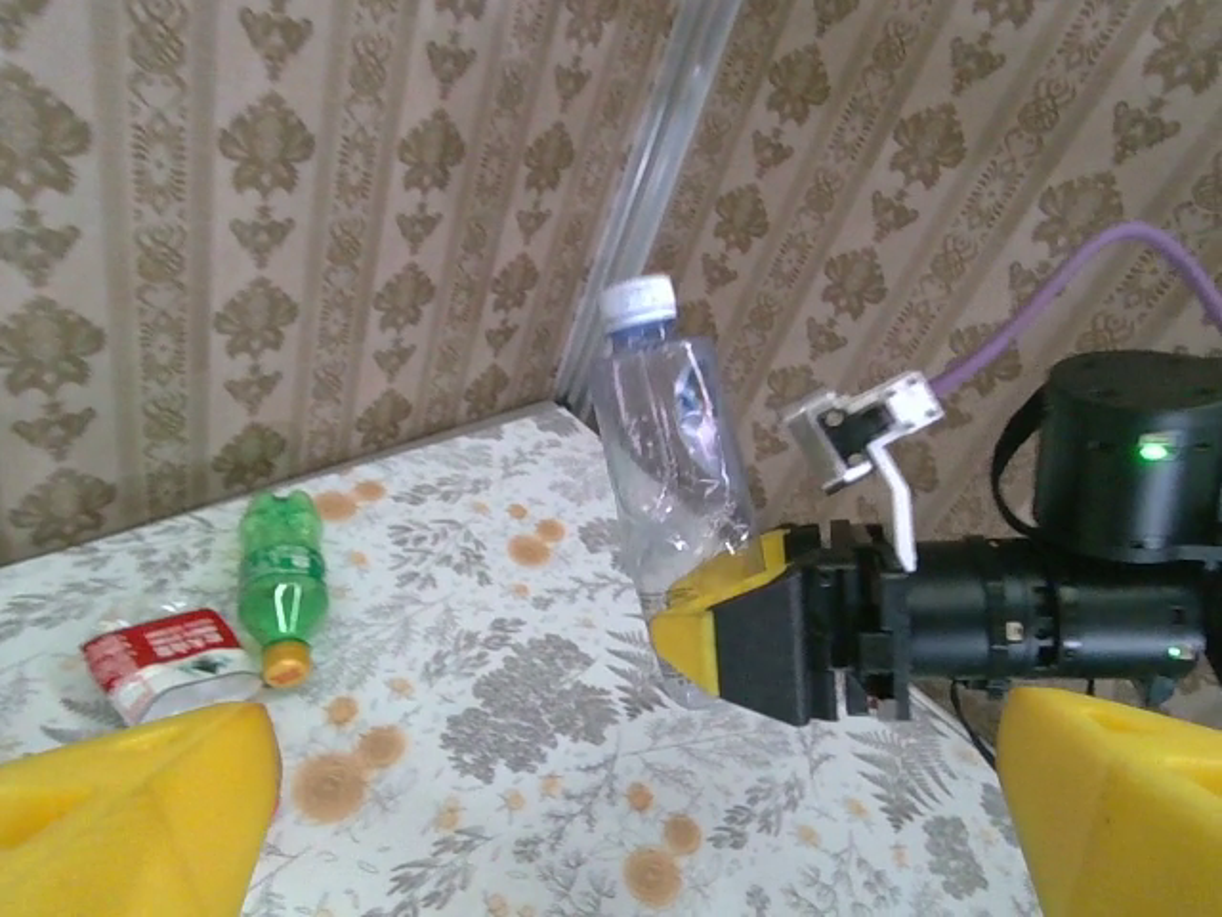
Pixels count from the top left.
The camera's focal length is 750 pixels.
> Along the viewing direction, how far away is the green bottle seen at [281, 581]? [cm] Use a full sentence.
The camera sees the green bottle seen at [281, 581] at a depth of 51.7cm.
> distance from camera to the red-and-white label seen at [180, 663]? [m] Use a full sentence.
Measured from the camera, the red-and-white label seen at [180, 663] is 0.459m away.
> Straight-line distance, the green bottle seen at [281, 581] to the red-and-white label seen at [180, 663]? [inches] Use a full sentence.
The straight-line distance between the green bottle seen at [281, 581] and the red-and-white label seen at [180, 663] is 3.2in.
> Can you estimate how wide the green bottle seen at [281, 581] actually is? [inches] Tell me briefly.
The green bottle seen at [281, 581] measures 2.2in across.
